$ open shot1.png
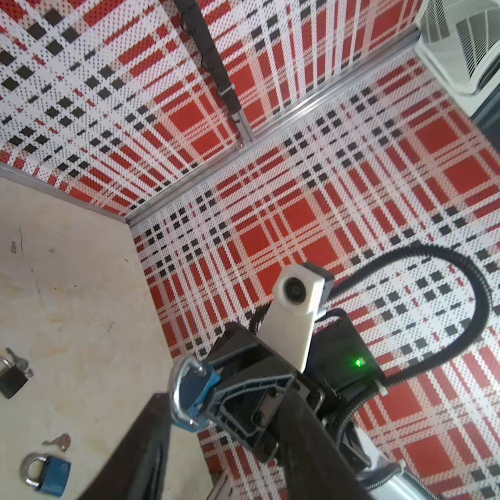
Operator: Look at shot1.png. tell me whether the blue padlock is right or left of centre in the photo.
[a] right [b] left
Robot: [b] left
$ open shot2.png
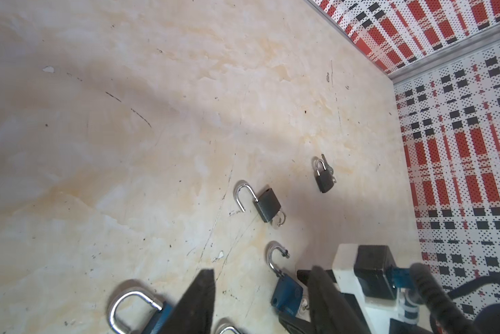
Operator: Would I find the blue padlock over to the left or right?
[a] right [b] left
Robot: [b] left
